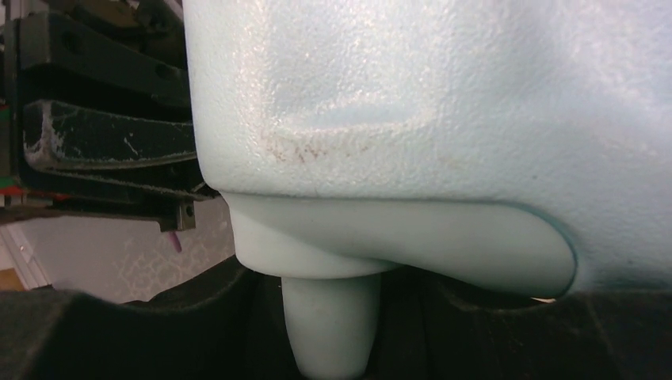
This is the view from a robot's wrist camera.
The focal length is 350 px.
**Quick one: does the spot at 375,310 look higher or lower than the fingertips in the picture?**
lower

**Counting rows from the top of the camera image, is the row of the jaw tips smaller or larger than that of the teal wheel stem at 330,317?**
smaller

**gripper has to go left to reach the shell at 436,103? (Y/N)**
N

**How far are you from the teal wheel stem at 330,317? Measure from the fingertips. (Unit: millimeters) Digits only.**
69

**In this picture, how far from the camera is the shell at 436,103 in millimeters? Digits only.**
59

